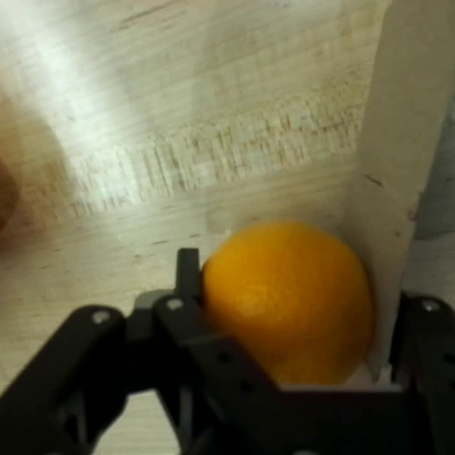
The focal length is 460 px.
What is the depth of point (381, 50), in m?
0.145
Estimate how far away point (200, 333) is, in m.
0.105
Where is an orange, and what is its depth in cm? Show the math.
Location: (286, 285)
Endpoints: (228, 239), (363, 359)
Size in the image = √((363 - 228)² + (359 - 239)²) = 181 px
Actual size ≈ 5.3 cm
Depth = focal length · actual size / size in the image = 460 · 5.3 / 181 = 13.5 cm
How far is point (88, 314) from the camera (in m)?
0.114
